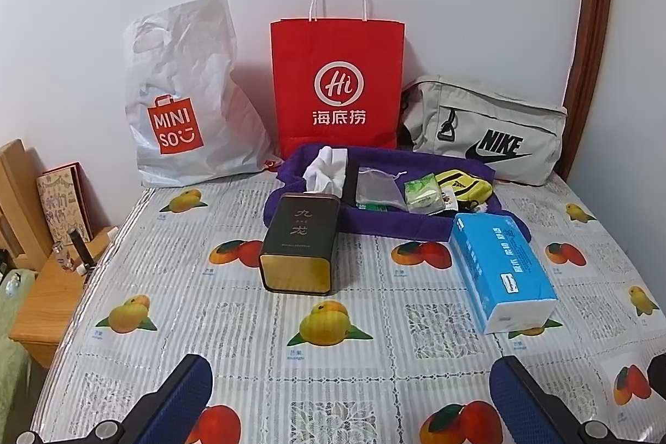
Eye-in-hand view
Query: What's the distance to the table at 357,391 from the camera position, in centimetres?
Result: ~30.3 centimetres
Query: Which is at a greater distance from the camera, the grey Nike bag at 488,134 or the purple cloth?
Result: the grey Nike bag
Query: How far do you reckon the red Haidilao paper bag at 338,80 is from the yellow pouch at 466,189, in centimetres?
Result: ~28.6 centimetres
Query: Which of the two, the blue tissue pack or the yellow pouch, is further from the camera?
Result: the yellow pouch
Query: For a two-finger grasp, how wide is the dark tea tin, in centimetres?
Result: ~7.7 centimetres
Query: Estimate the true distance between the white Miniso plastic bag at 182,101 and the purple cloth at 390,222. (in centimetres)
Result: ~36.3 centimetres
